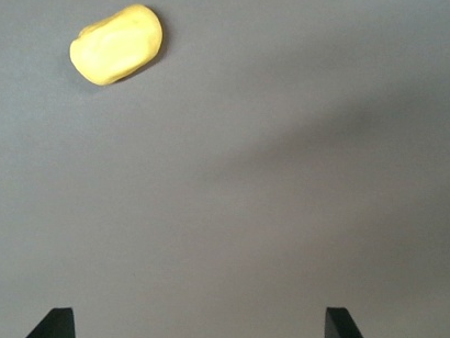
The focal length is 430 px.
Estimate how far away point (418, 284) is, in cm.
50.7
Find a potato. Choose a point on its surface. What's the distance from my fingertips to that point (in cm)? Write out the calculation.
Where the fingertips would meet: at (200, 336), depth ≈ 16.4 cm
Potato: at (116, 42), depth ≈ 40.7 cm
Forward = object depth - fingertip depth = 40.7 - 16.4 = 24.3 cm
Right of the fingertips ≈ -9.5 cm
Down from the fingertips ≈ -19.0 cm
Distance = sqrt(forward^2 + right^2 + down^2) = sqrt(24.3^2 + (-9.5)^2 + (-19.0)^2) = 32.3 cm
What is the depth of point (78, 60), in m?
0.41
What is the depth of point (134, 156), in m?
0.47
